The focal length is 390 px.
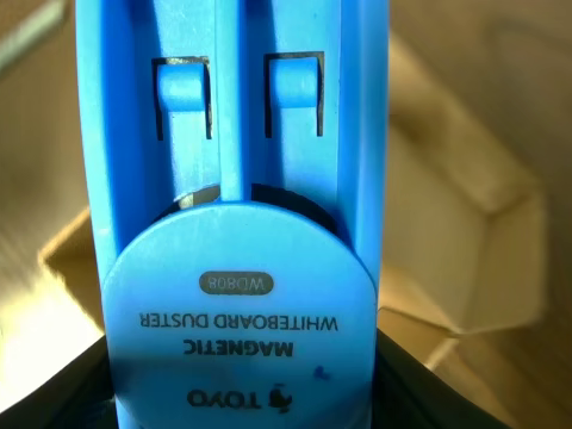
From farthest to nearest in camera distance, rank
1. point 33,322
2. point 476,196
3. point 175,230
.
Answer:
point 476,196 → point 33,322 → point 175,230

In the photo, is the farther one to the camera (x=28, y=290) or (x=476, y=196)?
(x=476, y=196)

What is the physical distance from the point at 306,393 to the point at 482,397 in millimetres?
311

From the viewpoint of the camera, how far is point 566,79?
0.36 meters

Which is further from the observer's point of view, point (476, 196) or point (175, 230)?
point (476, 196)

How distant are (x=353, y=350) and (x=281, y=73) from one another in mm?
55

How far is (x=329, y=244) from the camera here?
0.229 feet

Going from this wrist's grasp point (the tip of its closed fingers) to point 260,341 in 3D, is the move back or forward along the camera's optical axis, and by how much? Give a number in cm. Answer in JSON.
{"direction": "back", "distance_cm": 2.1}

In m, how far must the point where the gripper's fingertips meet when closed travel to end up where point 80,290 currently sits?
0.15

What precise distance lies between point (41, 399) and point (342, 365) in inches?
2.07

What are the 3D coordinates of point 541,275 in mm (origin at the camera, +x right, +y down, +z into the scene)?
(209, 51, 340)

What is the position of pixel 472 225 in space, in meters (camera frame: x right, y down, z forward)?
(0.153, 0.009, 0.336)

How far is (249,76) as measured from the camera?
0.07 metres

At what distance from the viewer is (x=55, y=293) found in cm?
28.6

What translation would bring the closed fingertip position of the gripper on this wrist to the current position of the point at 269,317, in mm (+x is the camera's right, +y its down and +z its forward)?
(7, -15, -22)

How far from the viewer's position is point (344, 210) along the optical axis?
77mm

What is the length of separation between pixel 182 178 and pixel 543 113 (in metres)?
0.38

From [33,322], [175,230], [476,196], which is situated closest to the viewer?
[175,230]

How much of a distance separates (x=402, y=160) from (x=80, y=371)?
0.985 feet

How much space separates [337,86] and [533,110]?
0.35 metres

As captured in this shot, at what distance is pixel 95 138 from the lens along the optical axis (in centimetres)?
6.7

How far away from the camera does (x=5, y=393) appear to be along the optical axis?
27.5cm

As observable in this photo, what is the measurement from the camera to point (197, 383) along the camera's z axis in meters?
0.07

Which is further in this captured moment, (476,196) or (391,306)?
(476,196)

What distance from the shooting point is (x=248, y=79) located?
75mm

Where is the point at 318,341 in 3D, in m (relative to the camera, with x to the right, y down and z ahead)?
(0.006, 0.024, 0.074)

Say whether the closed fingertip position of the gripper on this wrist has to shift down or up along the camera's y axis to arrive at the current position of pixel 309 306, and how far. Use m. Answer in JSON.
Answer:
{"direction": "up", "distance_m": 0.017}
